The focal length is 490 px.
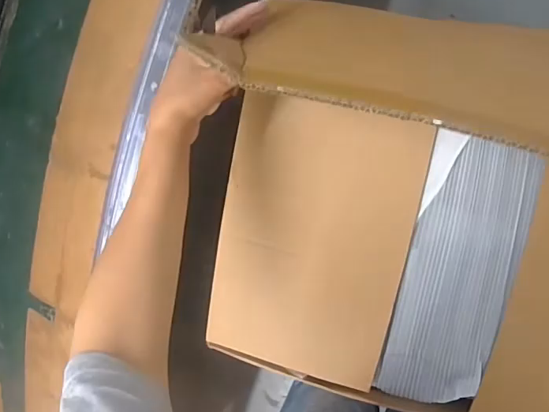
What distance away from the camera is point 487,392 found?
1.523ft

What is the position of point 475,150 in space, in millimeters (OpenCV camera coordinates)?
(196, -54, 444)

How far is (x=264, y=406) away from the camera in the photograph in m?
1.34

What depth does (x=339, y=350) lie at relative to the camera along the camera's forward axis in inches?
20.50

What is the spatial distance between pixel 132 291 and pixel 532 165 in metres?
0.38

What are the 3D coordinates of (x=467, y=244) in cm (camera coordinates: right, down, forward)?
(19.3, 4.0, 46.0)

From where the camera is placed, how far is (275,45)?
0.37 m

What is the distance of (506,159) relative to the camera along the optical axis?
1.419 ft

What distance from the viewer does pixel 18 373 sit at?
63.5cm

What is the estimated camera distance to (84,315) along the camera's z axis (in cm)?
31.6

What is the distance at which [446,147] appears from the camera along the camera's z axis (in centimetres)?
45.4

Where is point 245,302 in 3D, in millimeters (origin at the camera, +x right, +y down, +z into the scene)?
(-34, 110, 545)

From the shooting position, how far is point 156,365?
1.045 ft
